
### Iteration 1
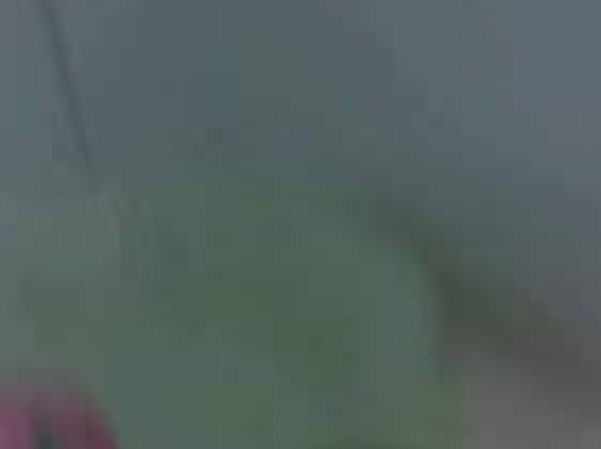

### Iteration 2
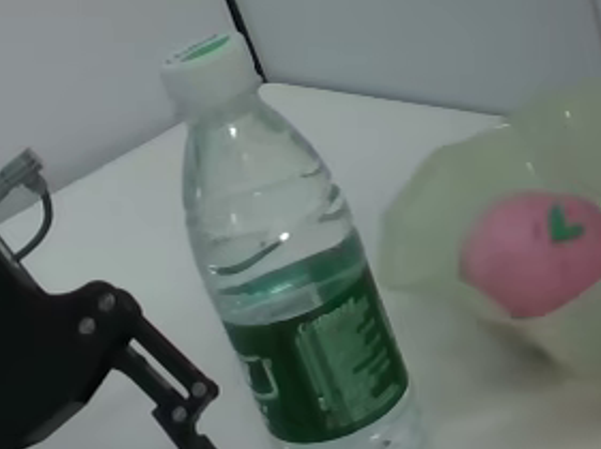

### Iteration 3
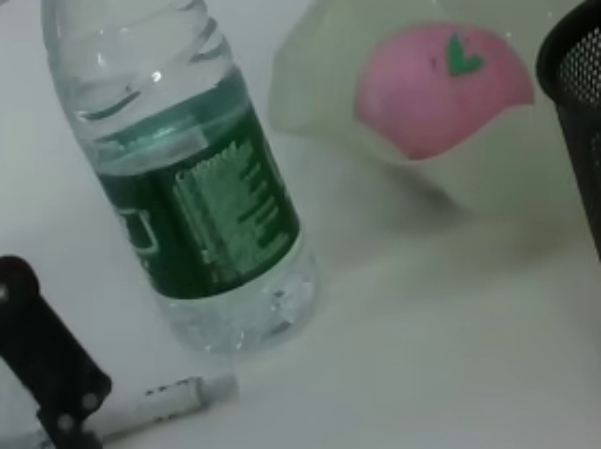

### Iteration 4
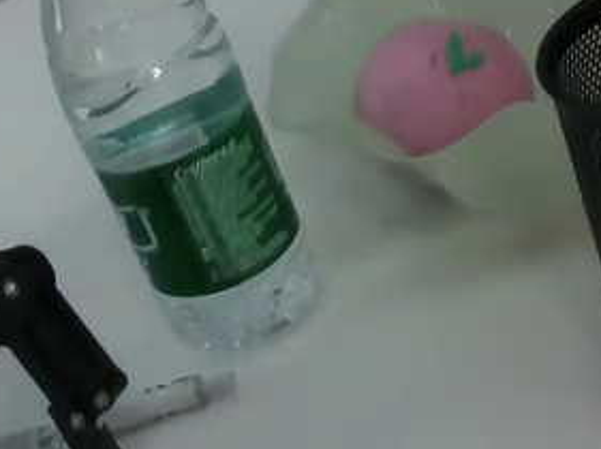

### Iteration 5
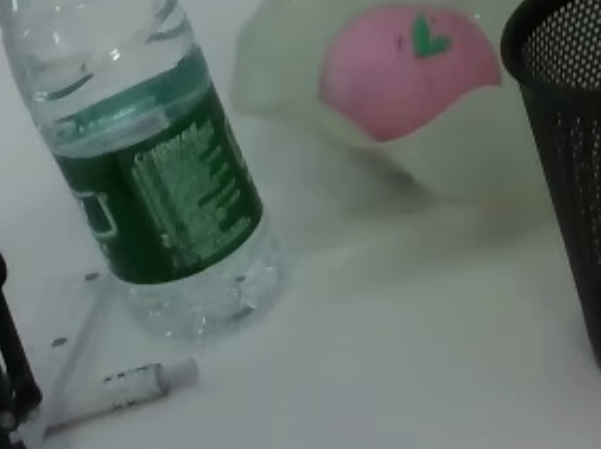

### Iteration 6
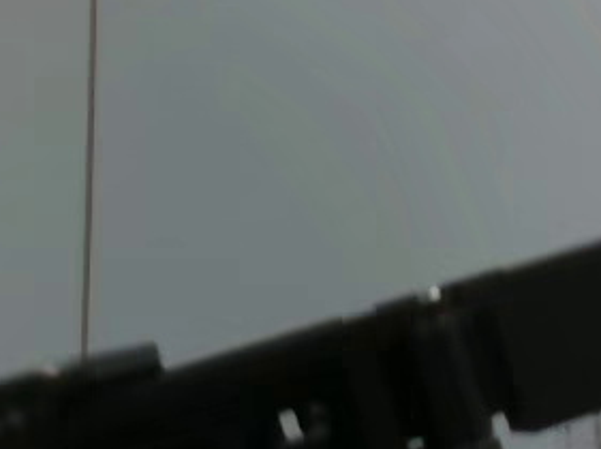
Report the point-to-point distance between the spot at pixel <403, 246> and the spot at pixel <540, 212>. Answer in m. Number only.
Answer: 0.052
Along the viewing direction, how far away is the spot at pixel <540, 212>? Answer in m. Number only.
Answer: 0.470
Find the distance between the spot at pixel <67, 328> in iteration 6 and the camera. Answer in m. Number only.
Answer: 0.538
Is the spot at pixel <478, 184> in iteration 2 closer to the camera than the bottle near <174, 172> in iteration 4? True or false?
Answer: False.
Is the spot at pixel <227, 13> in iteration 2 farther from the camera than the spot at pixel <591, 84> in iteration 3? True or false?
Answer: True.
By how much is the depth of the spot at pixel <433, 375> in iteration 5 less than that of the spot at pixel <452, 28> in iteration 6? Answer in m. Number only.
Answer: 0.097
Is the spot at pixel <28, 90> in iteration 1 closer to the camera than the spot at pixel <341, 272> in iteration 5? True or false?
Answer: False.
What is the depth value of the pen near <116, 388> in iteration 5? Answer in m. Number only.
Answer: 0.434
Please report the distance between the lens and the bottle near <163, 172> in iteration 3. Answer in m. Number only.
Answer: 0.421
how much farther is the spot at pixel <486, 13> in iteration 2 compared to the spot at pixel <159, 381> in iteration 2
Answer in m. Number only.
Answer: 0.329
